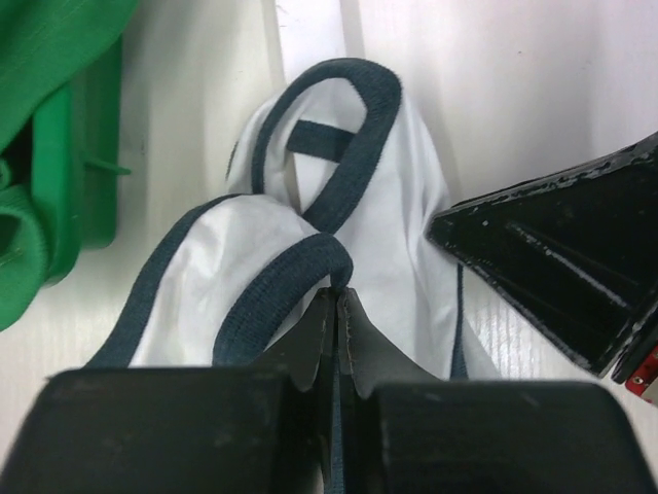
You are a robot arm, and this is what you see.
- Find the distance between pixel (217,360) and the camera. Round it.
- 13 cm
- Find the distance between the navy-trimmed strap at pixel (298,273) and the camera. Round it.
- 14 cm
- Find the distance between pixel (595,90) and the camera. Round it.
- 19 cm
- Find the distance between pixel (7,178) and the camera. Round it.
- 14 cm
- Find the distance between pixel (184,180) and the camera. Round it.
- 19 cm
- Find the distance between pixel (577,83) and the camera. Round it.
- 19 cm
